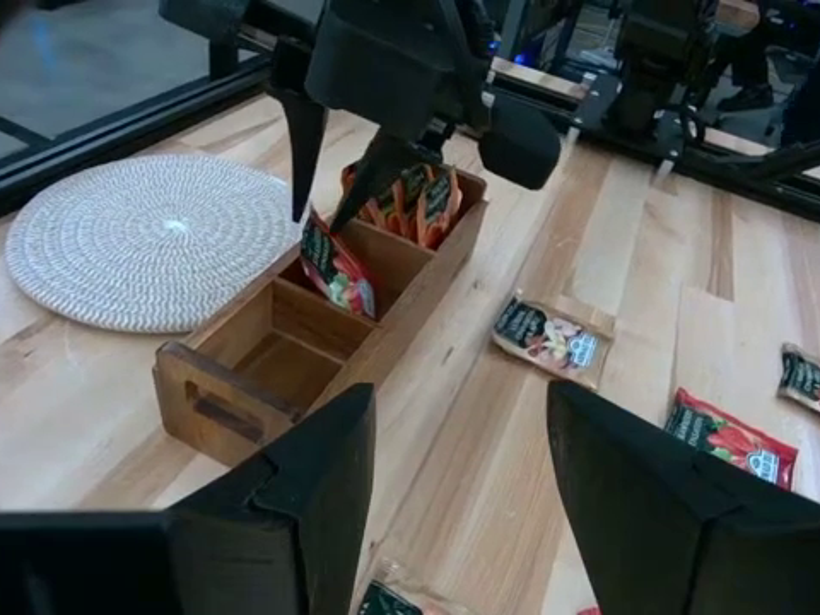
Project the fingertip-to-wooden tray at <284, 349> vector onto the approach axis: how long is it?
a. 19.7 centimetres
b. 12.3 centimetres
a
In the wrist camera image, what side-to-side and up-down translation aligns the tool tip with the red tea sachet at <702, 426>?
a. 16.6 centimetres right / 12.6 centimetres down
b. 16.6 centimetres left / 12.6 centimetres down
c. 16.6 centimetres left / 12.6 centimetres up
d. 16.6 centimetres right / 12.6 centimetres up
a
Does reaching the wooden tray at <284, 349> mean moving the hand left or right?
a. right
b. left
b
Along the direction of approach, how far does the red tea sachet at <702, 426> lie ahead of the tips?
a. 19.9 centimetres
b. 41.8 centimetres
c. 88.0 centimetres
a
